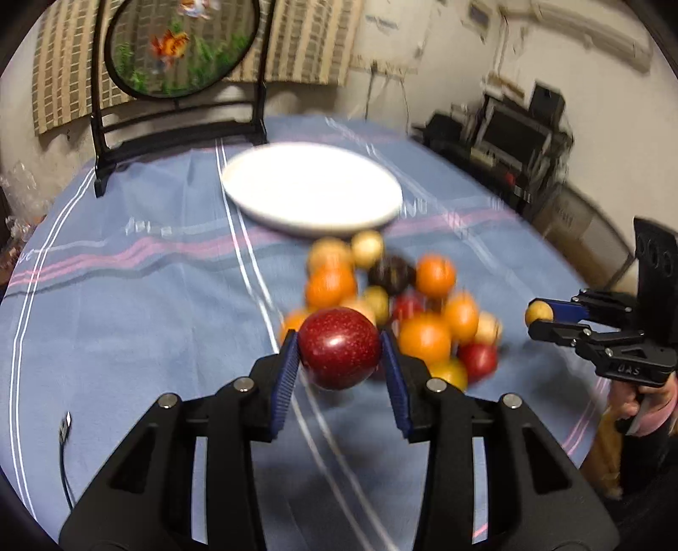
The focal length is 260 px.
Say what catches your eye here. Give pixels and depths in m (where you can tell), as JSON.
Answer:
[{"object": "black-framed round fish screen", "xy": [180, 47]}, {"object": "blue striped tablecloth", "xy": [148, 305], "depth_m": 0.189}, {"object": "oval white plate", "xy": [312, 193], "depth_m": 0.365}]

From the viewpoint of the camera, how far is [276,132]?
54.2cm

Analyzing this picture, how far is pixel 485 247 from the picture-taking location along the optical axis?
349mm

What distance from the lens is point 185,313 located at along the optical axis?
19.5 centimetres

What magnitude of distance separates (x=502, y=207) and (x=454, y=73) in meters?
1.308

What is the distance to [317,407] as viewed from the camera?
0.164 metres

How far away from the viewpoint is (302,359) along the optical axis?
0.110 meters

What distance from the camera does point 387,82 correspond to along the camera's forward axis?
1095 mm

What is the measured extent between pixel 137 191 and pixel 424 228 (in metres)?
0.449

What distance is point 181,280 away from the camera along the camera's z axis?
214 millimetres

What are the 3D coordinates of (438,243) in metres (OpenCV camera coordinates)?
(0.136, -0.035, 0.335)

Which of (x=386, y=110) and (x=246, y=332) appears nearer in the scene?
(x=246, y=332)

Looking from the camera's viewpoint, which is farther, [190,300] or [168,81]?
[168,81]

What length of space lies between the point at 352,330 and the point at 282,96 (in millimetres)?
1203

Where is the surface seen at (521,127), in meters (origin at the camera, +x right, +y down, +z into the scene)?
(1.047, -0.813, 1.058)

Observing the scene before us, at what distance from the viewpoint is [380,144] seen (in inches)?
22.19

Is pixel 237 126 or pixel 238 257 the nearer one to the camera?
pixel 238 257

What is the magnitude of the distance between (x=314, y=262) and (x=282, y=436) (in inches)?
6.04
